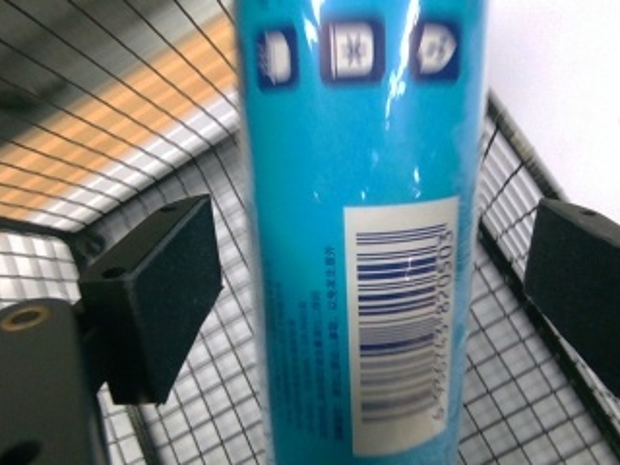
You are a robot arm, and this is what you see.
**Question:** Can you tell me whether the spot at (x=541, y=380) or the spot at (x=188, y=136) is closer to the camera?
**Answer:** The spot at (x=541, y=380) is the nearer one.

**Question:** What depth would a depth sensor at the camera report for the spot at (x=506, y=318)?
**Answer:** It's about 7.5 in away.

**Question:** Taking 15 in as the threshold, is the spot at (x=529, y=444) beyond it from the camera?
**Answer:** No

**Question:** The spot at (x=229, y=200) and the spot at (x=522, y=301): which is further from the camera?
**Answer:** It's the spot at (x=229, y=200).

